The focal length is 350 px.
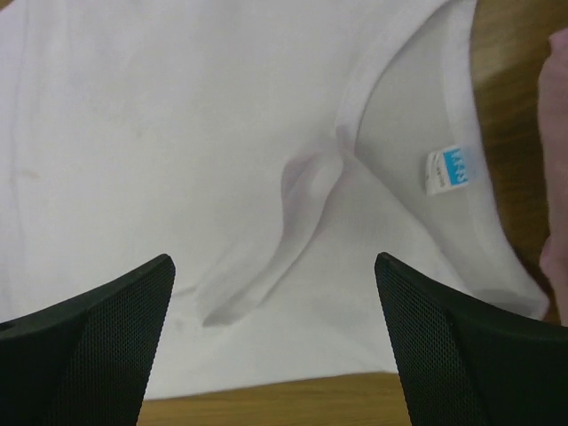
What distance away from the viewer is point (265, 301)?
10.42 inches

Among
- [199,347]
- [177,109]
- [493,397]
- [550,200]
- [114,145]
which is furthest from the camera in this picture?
[199,347]

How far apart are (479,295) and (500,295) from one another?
0.48 inches

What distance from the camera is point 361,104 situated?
0.213 meters

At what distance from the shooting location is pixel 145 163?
266 millimetres

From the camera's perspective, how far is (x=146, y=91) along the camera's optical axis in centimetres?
25.1

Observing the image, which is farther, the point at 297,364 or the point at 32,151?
the point at 32,151

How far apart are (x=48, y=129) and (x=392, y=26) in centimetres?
27.4

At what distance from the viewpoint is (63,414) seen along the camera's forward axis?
0.077 metres

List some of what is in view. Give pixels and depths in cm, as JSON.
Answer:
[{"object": "blue neck label", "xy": [451, 169], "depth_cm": 20.8}]

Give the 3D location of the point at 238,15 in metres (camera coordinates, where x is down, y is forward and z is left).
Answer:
(-0.127, 0.221, 0.031)

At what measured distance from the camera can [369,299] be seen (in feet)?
0.793

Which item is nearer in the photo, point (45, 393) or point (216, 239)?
point (45, 393)

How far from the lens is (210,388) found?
0.986 feet

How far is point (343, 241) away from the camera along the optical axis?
23.7 cm

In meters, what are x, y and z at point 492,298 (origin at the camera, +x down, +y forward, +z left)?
(0.053, 0.219, -0.131)

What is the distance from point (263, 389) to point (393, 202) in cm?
18.6

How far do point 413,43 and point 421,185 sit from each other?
3.25 inches
